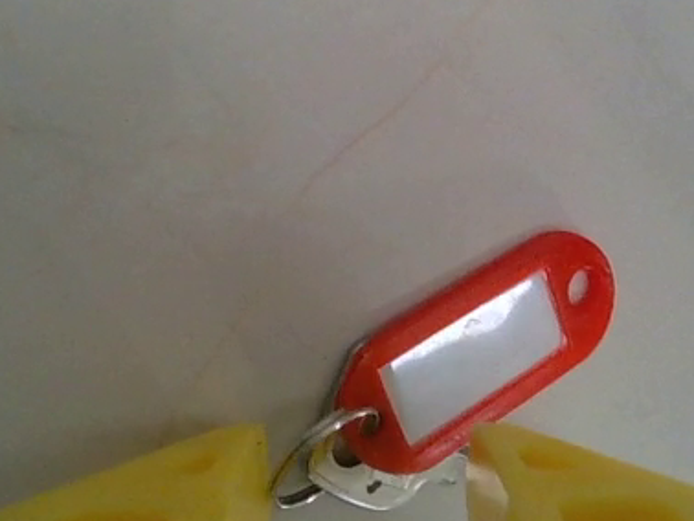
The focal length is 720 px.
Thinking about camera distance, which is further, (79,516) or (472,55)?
(472,55)

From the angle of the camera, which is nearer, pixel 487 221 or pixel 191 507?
pixel 191 507

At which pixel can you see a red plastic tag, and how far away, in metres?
(489, 347), 0.106 metres

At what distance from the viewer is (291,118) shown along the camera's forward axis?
0.089 meters

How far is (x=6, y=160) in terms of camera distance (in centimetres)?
7.8

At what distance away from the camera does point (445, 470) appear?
0.112 m

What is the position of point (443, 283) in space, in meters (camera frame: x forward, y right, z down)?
(0.104, 0.014, 0.003)

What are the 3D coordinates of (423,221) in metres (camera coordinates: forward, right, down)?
(0.100, 0.011, -0.006)

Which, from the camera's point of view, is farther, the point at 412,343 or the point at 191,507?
the point at 412,343

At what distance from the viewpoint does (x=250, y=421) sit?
0.320 feet

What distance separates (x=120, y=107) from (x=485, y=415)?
0.067 metres

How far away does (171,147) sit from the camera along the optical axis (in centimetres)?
8.5

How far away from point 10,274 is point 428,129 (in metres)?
0.055

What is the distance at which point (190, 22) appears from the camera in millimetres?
82

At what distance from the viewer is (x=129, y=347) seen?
8.9cm

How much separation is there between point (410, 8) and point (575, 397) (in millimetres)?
68

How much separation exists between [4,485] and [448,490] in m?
0.062

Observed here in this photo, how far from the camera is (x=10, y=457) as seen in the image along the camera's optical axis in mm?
87
